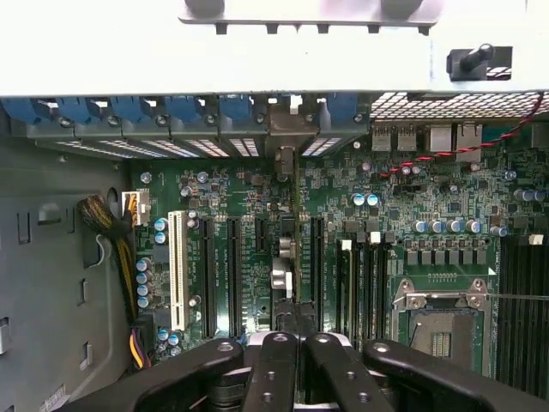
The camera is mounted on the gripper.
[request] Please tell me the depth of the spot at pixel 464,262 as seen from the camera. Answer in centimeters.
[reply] Depth: 24.8 cm.
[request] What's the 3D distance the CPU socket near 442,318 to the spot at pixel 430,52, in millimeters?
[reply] It comes to 219 mm.
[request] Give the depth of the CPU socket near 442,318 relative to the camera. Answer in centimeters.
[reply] The depth is 25.5 cm.
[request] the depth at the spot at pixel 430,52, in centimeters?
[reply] Depth: 9.9 cm.
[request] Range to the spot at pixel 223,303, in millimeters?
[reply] That's 255 mm.
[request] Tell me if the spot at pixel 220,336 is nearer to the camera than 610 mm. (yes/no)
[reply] Yes.
